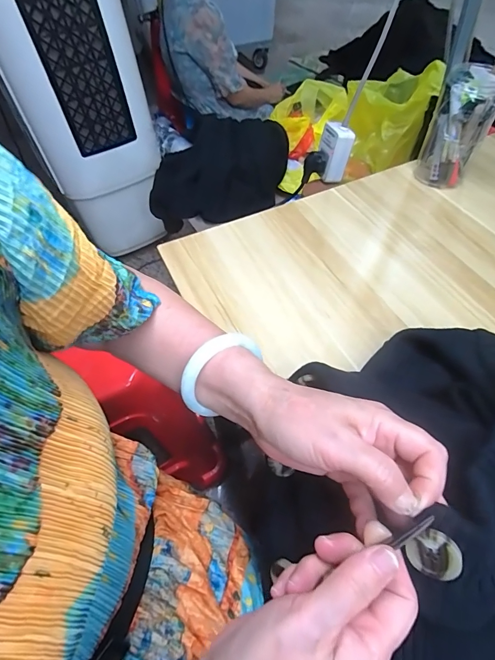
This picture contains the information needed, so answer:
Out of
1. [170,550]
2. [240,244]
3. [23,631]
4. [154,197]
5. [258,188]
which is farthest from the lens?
[154,197]

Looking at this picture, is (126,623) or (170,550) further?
(170,550)

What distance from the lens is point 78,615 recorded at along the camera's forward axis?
206 millimetres

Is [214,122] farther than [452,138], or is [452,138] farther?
[214,122]

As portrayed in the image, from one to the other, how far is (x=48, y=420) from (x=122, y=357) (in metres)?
0.139

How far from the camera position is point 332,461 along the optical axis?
0.201 metres

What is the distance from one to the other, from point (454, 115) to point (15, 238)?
0.605 m

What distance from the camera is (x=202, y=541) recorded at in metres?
0.423

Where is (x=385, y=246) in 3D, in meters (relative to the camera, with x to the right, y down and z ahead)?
(0.199, -0.121, 0.530)

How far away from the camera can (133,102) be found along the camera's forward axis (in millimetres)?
1163

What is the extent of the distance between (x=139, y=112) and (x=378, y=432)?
4.294 feet

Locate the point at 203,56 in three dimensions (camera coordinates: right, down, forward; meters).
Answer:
(-0.150, -0.940, 1.275)

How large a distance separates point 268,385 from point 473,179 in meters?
0.604

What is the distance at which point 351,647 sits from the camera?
172 mm

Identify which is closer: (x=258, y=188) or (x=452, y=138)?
(x=452, y=138)

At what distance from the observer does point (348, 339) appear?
44.0cm

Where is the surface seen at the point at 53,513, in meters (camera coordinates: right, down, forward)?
(-0.104, 0.098, 0.202)

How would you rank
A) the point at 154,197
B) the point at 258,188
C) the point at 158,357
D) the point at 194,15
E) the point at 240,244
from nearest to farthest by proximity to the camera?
the point at 158,357 < the point at 240,244 < the point at 258,188 < the point at 154,197 < the point at 194,15

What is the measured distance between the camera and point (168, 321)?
0.302m

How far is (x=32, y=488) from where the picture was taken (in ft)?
0.640

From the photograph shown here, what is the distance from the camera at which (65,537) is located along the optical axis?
20.5cm

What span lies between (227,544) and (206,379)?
10.90 inches

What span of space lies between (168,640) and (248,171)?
793mm
